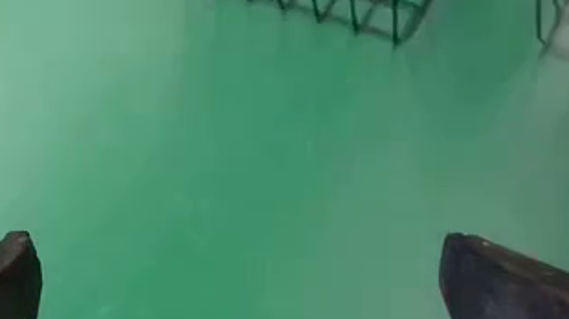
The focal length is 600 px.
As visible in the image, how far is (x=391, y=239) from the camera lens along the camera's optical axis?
0.301 metres

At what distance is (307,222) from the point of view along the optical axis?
30.8cm

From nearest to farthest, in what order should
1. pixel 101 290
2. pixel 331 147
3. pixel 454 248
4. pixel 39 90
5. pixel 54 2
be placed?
pixel 454 248, pixel 101 290, pixel 331 147, pixel 39 90, pixel 54 2

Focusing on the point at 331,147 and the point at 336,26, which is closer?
the point at 331,147

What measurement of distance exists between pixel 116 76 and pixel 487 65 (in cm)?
22.0

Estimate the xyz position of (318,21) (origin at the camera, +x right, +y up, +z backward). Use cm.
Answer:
(2.0, 8.7, -38.0)

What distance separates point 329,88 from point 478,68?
8.2cm

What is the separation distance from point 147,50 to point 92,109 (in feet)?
0.180

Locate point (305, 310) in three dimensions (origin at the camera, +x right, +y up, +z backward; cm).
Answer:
(0.9, -7.1, -28.4)

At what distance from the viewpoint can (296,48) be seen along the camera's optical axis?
37.0cm

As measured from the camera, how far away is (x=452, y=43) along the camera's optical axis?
364 millimetres

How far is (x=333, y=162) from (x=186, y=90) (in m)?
0.101

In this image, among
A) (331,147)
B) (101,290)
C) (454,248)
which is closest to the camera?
(454,248)

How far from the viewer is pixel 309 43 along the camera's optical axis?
372mm

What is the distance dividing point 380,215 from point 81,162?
0.171 m

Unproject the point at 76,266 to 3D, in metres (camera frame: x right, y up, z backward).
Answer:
(-0.110, -0.057, -0.302)

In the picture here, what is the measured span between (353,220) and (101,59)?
0.643 feet

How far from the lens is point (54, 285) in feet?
0.974

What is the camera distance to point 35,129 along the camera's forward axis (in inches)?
13.88

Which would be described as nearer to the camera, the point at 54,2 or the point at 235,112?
the point at 235,112

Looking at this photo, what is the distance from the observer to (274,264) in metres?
0.297

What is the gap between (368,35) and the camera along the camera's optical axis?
1.219ft

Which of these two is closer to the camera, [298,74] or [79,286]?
[79,286]
